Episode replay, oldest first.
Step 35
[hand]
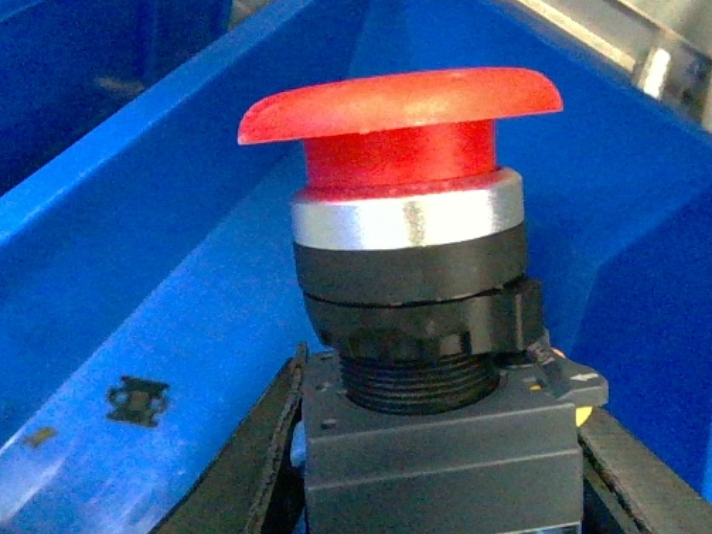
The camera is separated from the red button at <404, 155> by 6.6 cm.
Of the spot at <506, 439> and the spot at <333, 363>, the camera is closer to the spot at <506, 439>.
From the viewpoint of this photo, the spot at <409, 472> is 6.8 cm away.
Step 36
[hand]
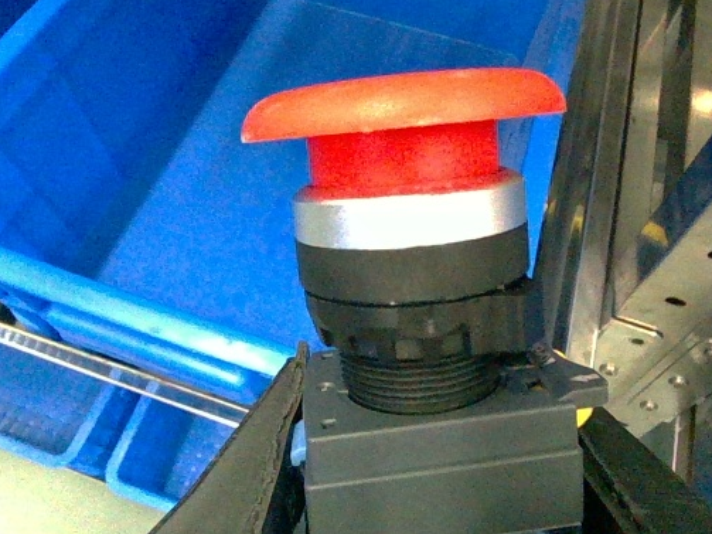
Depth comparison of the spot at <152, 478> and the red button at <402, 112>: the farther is the spot at <152, 478>.
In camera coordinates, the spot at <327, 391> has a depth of 8.0 cm.
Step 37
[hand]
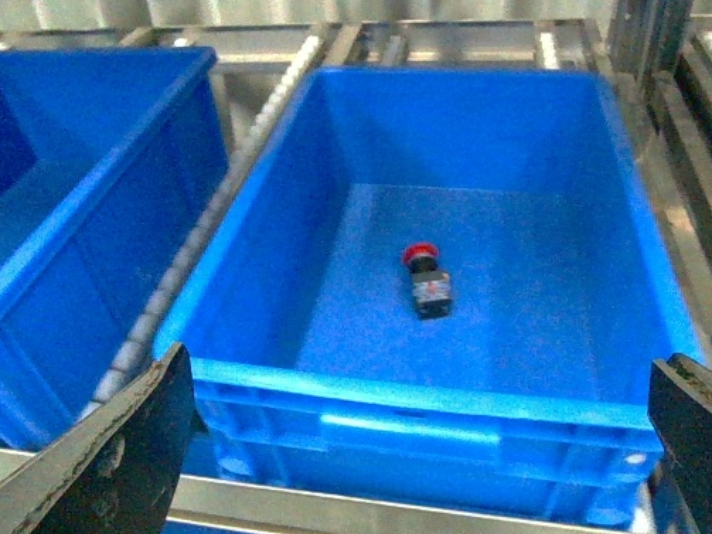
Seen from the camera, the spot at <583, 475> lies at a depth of 36.2 cm.
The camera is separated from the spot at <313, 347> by 56.3 cm.
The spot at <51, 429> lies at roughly 48.8 cm from the camera.
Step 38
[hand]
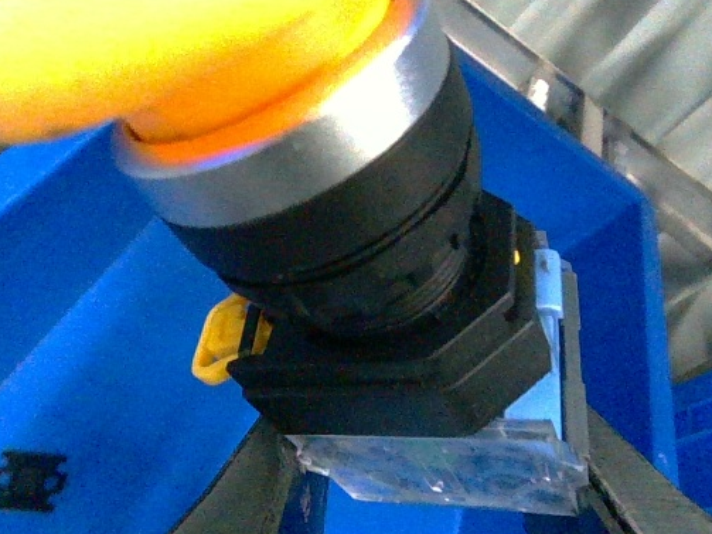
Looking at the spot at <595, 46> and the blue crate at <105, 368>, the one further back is the spot at <595, 46>.
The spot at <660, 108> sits 99.9 cm from the camera.
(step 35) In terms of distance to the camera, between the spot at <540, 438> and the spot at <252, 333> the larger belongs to the spot at <252, 333>.
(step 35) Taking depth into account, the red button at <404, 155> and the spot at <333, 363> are 3.7 cm apart.
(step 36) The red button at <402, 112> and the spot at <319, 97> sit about 1.0 cm from each other.
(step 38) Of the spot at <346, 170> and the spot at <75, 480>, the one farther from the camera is the spot at <75, 480>.
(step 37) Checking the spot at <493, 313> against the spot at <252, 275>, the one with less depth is the spot at <252, 275>.
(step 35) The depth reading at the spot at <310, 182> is 7.6 cm.
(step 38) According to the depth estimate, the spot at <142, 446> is 34.4 cm from the camera.
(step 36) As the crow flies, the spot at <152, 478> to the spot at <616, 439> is 84.6 cm.
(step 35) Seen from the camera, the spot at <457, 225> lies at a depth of 6.7 cm.
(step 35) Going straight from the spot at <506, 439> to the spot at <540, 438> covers 0.4 cm.
